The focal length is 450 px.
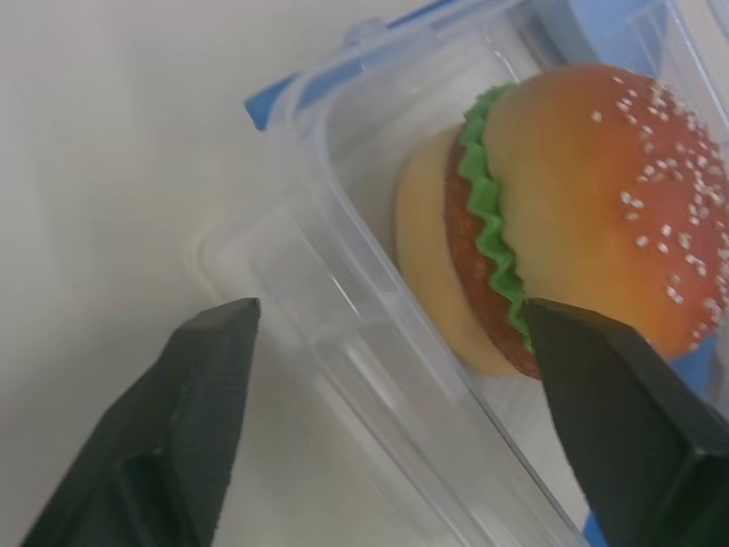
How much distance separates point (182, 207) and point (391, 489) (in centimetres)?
9.8

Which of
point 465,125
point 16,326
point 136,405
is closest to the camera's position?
point 136,405

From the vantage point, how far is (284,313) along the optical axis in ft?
0.40

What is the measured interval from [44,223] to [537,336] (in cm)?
11.1

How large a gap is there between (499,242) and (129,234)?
0.304 feet

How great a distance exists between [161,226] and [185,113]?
0.03 m

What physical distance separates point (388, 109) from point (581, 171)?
77 millimetres

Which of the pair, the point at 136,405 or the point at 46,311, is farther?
the point at 46,311

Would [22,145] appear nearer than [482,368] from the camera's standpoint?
Yes

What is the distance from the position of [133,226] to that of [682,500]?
11.7cm

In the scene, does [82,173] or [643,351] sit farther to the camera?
[82,173]

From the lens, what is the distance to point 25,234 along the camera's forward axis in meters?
0.10

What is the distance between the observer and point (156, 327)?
0.10 m

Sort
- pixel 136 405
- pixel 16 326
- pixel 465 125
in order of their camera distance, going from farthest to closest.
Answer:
pixel 465 125
pixel 16 326
pixel 136 405

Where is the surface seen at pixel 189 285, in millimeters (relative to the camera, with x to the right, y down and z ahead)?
(-43, 3, 111)

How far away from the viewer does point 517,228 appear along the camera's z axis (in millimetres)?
115

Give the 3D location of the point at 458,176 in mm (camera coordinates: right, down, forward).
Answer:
(27, -28, 128)

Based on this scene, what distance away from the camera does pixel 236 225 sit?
0.393 ft

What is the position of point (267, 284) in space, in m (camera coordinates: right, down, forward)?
(-0.026, 0.002, 0.120)

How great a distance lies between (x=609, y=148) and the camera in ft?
0.35

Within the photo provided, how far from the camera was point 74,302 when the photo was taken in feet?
0.32

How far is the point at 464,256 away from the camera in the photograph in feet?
0.42

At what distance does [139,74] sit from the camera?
0.12 m
